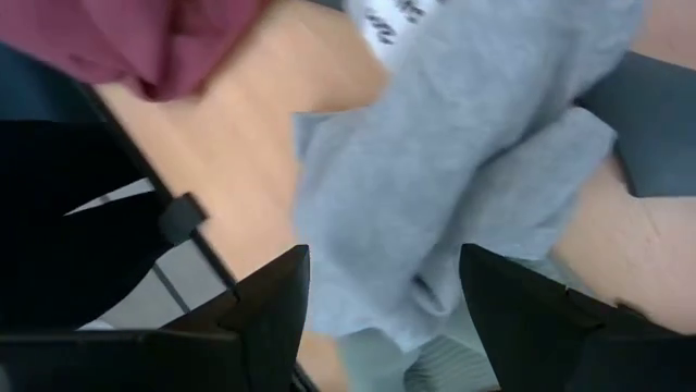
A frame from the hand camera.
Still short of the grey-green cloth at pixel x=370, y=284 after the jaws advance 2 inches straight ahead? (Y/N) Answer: N.
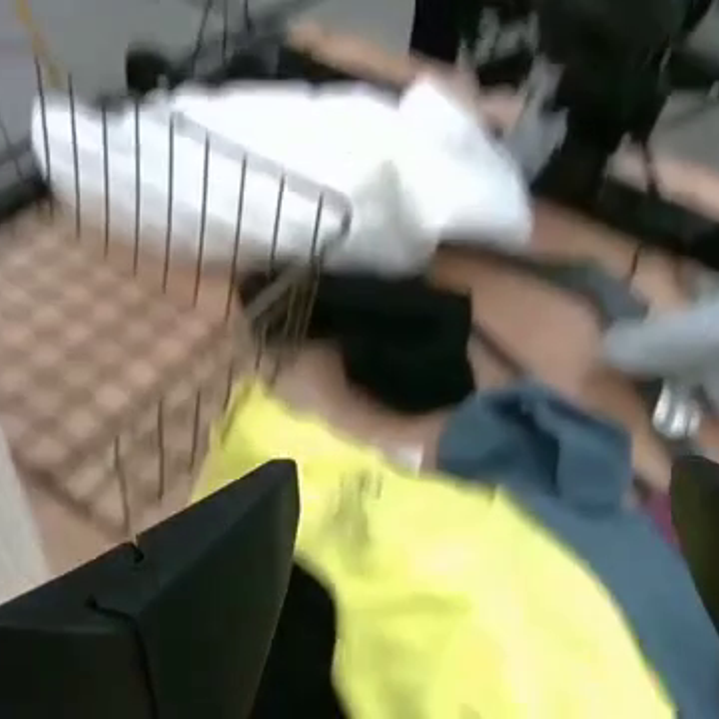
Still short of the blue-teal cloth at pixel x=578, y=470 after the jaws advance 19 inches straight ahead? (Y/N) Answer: N.
